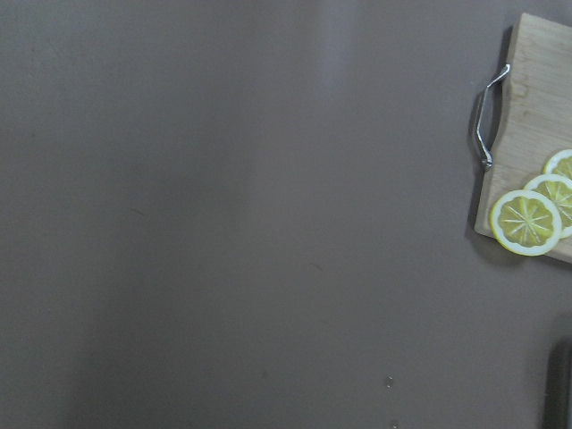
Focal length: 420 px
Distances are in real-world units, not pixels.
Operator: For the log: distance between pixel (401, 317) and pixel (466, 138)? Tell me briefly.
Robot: Pixel (401, 317) and pixel (466, 138) are 0.185 meters apart.
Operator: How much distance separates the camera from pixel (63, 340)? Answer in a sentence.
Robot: The estimated depth of pixel (63, 340) from the camera is 0.346 meters.
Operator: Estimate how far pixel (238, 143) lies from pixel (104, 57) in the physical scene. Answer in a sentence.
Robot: Pixel (238, 143) lies at a distance from pixel (104, 57) of about 0.166 meters.
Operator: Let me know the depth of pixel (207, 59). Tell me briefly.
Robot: The depth of pixel (207, 59) is 0.417 meters.
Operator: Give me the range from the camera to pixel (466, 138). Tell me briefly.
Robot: Looking through the camera, pixel (466, 138) is about 0.402 meters away.
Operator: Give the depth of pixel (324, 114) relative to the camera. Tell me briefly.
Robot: The photo places pixel (324, 114) at a depth of 0.403 meters.
